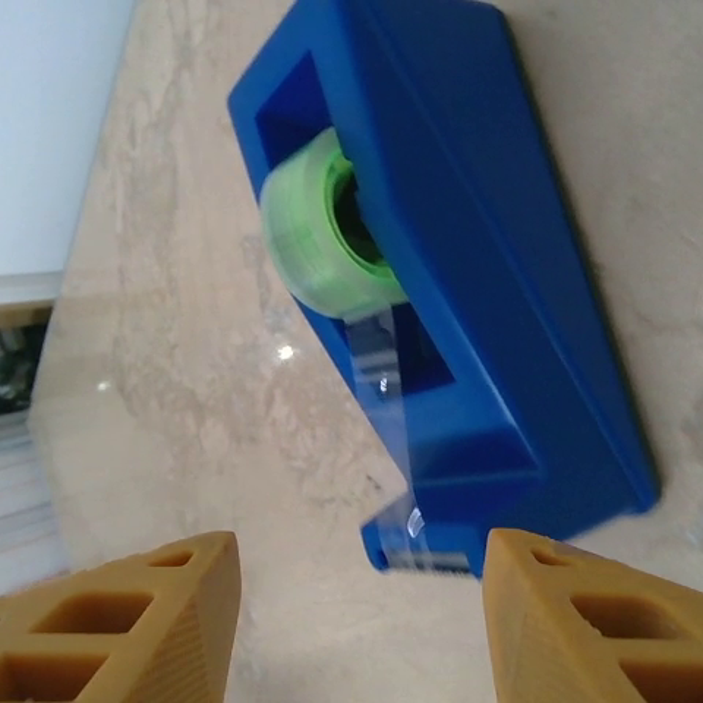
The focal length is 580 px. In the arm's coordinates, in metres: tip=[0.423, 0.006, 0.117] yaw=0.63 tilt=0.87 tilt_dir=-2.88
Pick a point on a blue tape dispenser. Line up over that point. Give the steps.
Blue tape dispenser: at (481, 249)
Where the gripper would land: (583, 450)
Offset right in the image ≈ -0.021 m
Offset up in the image ≈ 0.048 m
Image right, in the arm's axes = (cos(yaw), sin(yaw)) = (cos(0.63), sin(0.63)) = (0.808, 0.589)
Image up, in the arm's axes = (-sin(yaw), cos(yaw)) = (-0.589, 0.808)
Move = offset right * image right + offset up * image up = -0.021 * (0.808, 0.589) + 0.048 * (-0.589, 0.808) = (-0.045, 0.026) m
Target = tip + move = (0.423, 0.006) + (-0.045, 0.026) = (0.378, 0.032) m
Length of the move = sqrt((-0.045)^2 + 0.026^2) = 0.052 m
Lined up before moving (within 0.02 m)? 0.052 >= 0.02, so no
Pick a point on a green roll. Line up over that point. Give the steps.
Green roll: at (321, 242)
Where the gripper would land: (583, 450)
Offset right in the image ≈ -0.041 m
Offset up in the image ≈ 0.050 m
Image right, in the arm's axes = (cos(yaw), sin(yaw)) = (cos(0.63), sin(0.63)) = (0.808, 0.589)
Image up, in the arm's axes = (-sin(yaw), cos(yaw)) = (-0.589, 0.808)
Move = offset right * image right + offset up * image up = -0.041 * (0.808, 0.589) + 0.050 * (-0.589, 0.808) = (-0.063, 0.016) m
Target = tip + move = (0.423, 0.006) + (-0.063, 0.016) = (0.360, 0.022) m
Length of the move = sqrt((-0.063)^2 + 0.016^2) = 0.065 m
Lined up before moving (within 0.02 m)? 0.065 >= 0.02, so no
